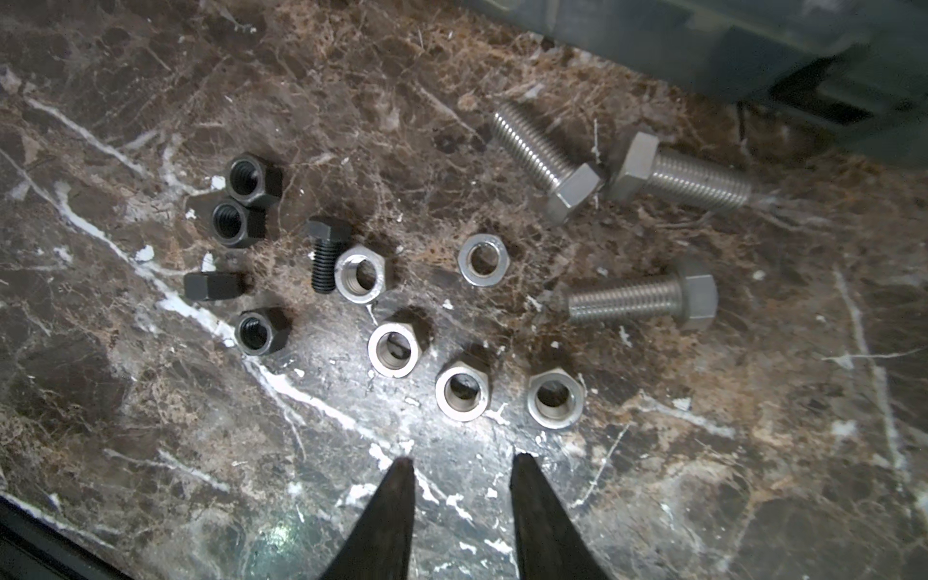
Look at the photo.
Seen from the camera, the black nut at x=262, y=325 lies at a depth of 6.5 inches.
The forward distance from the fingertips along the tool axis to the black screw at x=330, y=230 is 2.9 inches.
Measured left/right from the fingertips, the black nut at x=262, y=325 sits 4.0 inches to the left.
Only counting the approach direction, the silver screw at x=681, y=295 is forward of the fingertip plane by 1.7 inches.
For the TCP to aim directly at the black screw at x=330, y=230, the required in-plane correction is 2.3 inches to the left and 1.8 inches up.
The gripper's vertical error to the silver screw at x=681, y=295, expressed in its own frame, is 1.3 inches up.
